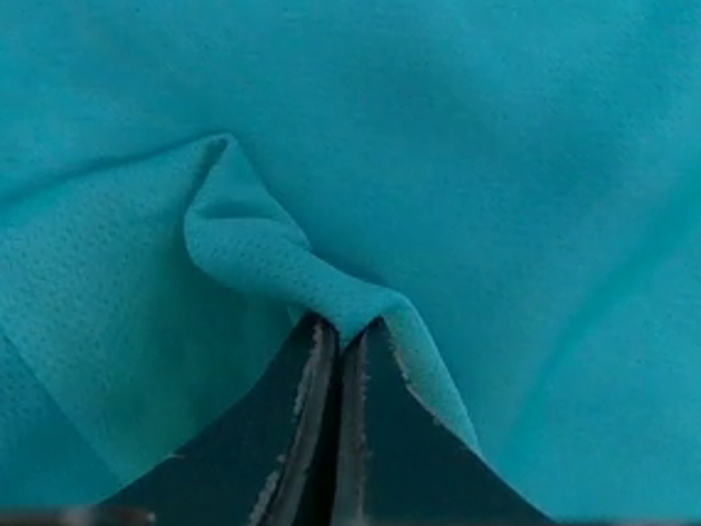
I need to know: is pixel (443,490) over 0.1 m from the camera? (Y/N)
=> N
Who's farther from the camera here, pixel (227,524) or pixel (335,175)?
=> pixel (335,175)
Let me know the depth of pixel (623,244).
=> 0.184 m
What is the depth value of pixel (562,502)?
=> 0.186 m
